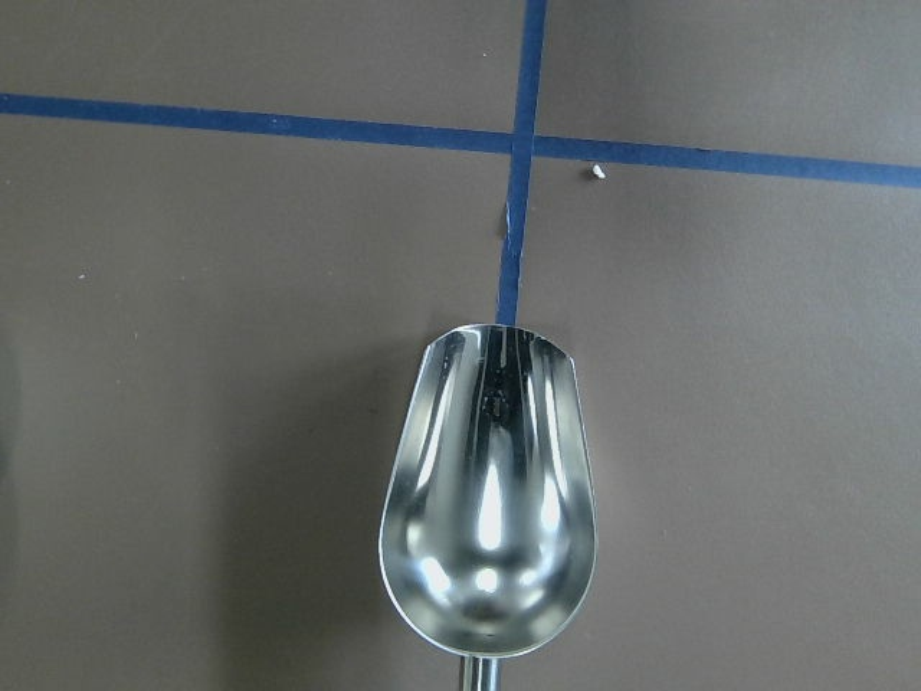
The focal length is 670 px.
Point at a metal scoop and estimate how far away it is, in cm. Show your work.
Location: (487, 524)
Edges: (384, 508), (593, 508)
Apparent size = 593 - 384 = 209 px
Actual size ~ 9.8 cm
Depth = focal length * actual size / apparent size = 670 * 9.8 / 209 = 31.4 cm
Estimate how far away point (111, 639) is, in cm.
34.4
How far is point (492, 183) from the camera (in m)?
0.327
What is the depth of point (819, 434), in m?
0.330
